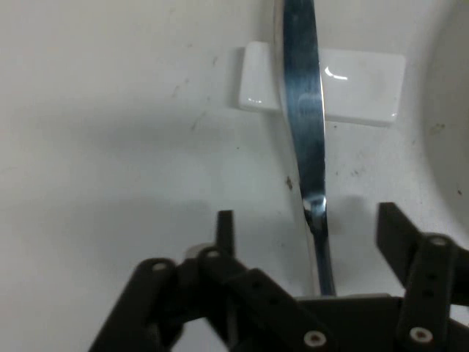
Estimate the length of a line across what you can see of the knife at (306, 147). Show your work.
True size ≈ 1.5 cm
Edges: (293, 149), (325, 146)
Apparent size = sqrt((325 - 293)^2 + (149 - 146)^2) = 32 px
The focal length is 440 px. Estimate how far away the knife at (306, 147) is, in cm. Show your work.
Depth = focal length * true size / apparent size = 440 * 1.5 / 32 = 20.6 cm
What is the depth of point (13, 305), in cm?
24.9
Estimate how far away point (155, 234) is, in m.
0.24
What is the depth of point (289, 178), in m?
0.23
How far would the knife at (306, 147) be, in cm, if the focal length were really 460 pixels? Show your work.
Depth = focal length * true size / apparent size = 460 * 1.5 / 32 = 21.6 cm
